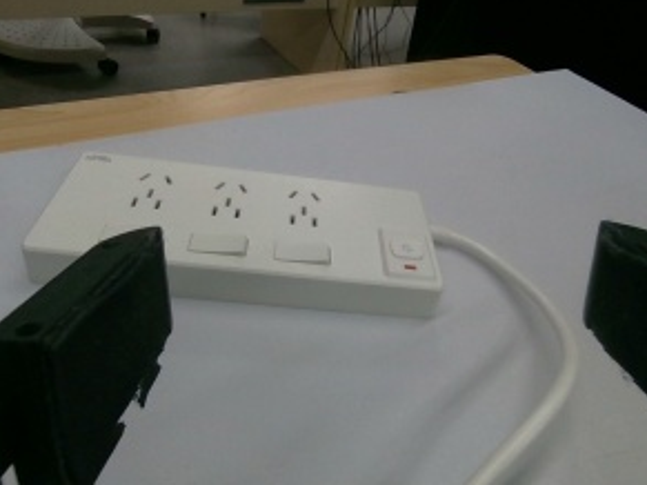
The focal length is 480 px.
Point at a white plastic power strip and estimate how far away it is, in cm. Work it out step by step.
Pixel: (285, 241)
Endpoints: (43, 214), (435, 255)
Size in the image = √((435 − 43)² + (255 − 214)²) = 394 px
Actual size ≈ 21.1 cm
Depth = focal length × actual size ÷ size in the image = 480 × 21.1 ÷ 394 = 25.7 cm
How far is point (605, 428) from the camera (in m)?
0.236
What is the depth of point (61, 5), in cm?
120.4
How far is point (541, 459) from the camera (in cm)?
21.9
